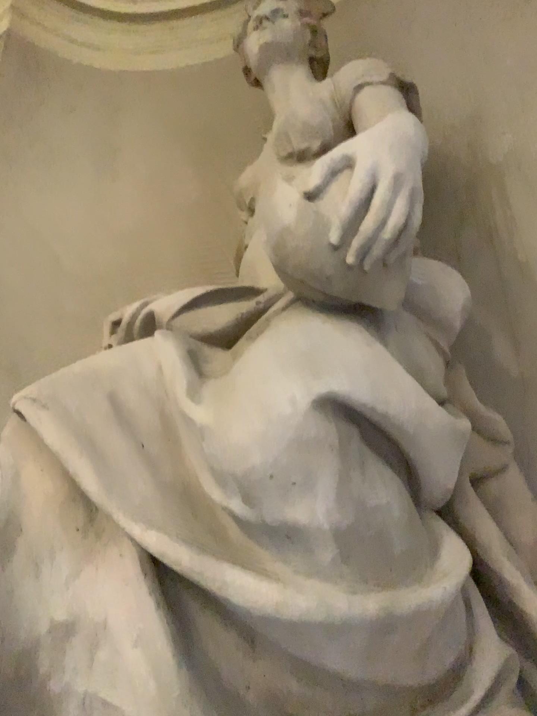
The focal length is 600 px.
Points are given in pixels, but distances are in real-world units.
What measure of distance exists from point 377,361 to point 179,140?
2621 mm

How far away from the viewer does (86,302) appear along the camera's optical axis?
9.91 ft

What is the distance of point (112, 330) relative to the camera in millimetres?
2129

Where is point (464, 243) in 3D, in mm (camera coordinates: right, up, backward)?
(756, 438, -2332)

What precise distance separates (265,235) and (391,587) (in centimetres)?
79

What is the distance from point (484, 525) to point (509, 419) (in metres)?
0.61

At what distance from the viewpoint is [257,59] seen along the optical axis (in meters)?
2.46

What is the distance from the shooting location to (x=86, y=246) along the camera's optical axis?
3.15m

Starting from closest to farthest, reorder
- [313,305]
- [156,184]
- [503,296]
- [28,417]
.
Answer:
[28,417]
[313,305]
[503,296]
[156,184]

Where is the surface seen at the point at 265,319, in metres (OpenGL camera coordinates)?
(-0.01, 0.09, -1.43)

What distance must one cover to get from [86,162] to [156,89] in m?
0.69

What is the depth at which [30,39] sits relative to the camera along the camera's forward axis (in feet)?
11.5

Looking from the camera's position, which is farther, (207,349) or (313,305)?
(207,349)

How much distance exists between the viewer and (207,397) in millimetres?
1229

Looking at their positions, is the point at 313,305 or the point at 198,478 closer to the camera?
the point at 198,478

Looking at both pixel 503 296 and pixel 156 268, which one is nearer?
pixel 503 296

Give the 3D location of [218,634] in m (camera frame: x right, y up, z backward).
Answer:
(-0.10, -0.57, -1.22)

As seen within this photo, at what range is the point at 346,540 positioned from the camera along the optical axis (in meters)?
1.13

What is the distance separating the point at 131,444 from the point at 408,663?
73cm

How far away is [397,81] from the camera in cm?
212

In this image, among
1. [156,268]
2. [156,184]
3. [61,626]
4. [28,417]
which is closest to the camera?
[61,626]

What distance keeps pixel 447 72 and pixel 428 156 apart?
42 cm

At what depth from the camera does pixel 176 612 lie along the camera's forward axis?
1195mm
